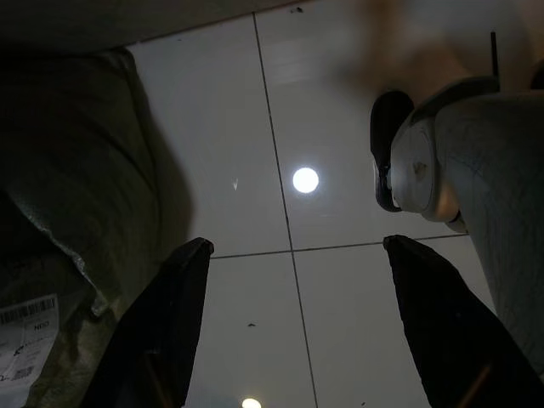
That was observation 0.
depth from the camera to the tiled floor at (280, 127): 614 mm
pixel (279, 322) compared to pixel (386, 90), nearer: pixel (386, 90)
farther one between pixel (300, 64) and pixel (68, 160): pixel (300, 64)
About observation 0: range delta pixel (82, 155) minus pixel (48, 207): 67 mm
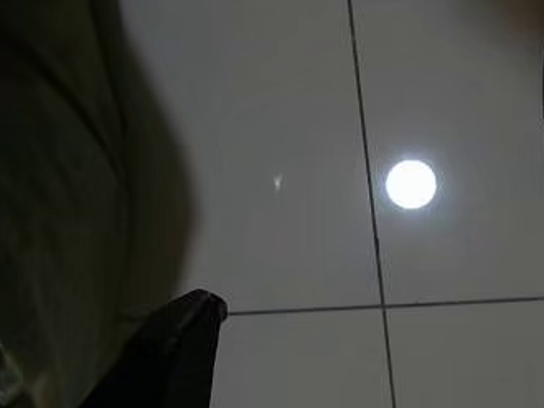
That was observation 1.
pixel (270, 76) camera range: 638 mm
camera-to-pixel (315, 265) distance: 683 mm
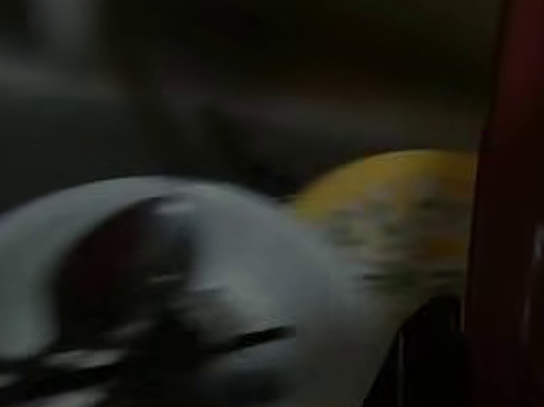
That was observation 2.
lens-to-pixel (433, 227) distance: 356 mm
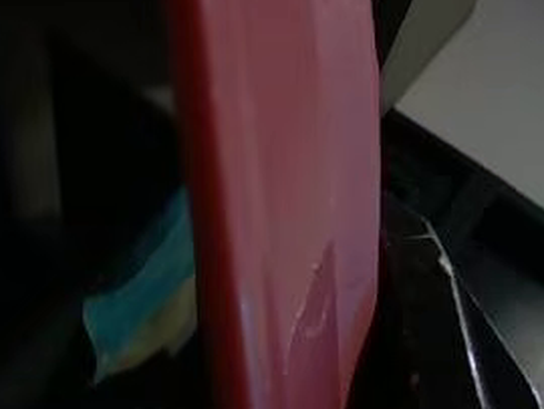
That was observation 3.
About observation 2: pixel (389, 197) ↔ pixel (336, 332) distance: 77 mm
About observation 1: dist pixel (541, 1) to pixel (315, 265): 327 mm
